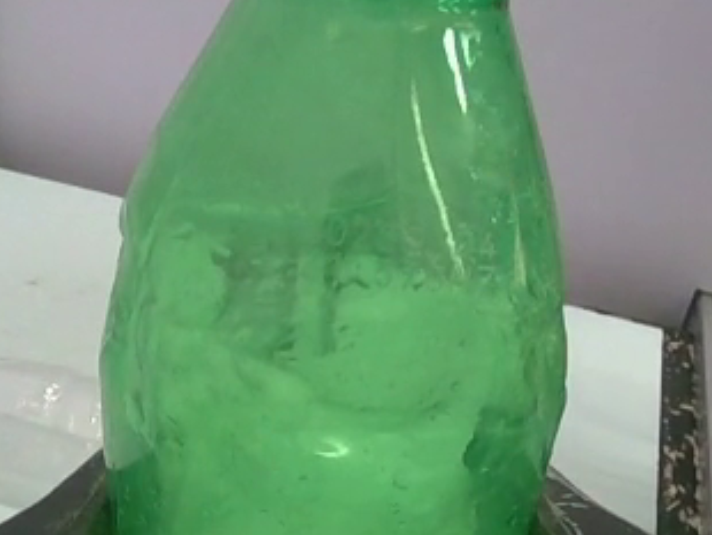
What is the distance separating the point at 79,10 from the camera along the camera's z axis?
0.839 metres

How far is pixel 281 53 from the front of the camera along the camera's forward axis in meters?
0.089

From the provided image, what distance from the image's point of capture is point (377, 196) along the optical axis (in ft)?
0.291

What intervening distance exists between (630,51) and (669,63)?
0.031 m

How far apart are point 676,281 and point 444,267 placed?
29.08 inches

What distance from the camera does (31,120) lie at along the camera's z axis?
2.962 ft

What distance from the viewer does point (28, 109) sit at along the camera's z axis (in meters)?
0.899

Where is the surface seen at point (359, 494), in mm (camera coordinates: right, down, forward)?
(0, 25, 95)

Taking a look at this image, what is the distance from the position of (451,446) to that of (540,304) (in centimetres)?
1.9

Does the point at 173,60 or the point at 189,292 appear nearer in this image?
the point at 189,292

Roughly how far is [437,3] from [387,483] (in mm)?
49

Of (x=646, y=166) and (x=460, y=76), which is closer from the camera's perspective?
(x=460, y=76)

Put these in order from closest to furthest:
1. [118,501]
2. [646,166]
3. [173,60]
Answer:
[118,501], [646,166], [173,60]

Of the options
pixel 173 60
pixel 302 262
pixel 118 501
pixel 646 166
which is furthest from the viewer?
pixel 173 60

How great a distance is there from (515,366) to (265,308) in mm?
29

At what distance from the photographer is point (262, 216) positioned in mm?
89

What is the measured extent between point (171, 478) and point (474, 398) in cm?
3.5

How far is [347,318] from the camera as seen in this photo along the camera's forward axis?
0.294 feet

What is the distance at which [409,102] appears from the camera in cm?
8.9

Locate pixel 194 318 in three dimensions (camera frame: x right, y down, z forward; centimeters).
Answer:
(-1.7, 0.5, 9.2)

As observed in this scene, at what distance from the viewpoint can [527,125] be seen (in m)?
0.099

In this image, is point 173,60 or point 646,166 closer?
point 646,166

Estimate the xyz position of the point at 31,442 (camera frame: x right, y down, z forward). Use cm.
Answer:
(-18.8, 10.1, 50.7)
